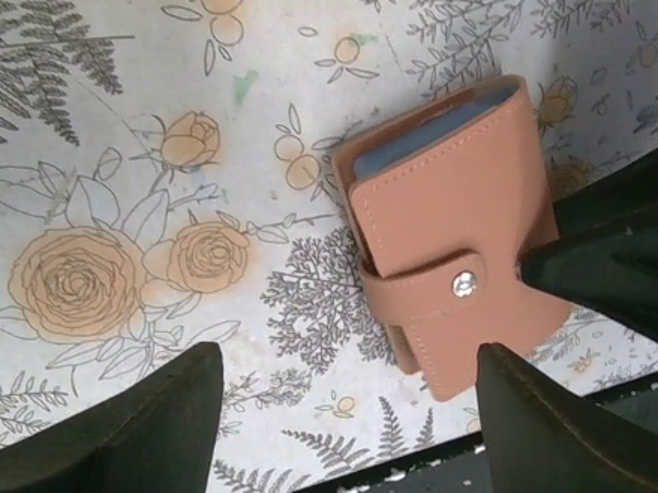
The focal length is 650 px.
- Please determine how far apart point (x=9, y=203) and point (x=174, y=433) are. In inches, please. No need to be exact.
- 5 inches
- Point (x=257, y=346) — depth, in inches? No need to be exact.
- 9 inches
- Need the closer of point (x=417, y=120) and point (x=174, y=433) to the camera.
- Point (x=174, y=433)
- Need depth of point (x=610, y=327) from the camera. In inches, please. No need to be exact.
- 12 inches
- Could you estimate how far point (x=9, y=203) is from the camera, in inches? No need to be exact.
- 7 inches
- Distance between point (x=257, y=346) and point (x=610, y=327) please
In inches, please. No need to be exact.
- 7 inches
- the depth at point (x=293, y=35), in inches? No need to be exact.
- 8 inches
